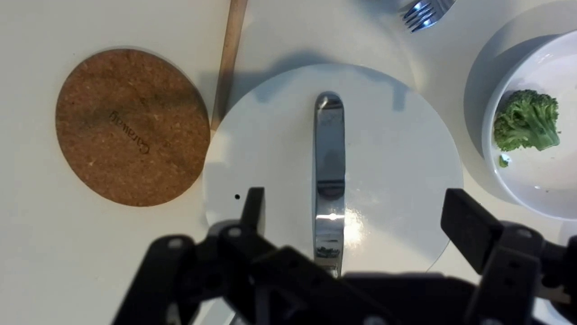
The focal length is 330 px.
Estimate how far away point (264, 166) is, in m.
0.26
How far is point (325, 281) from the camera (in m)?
0.09
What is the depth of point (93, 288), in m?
0.44
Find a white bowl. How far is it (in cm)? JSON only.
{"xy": [538, 178], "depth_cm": 35.3}
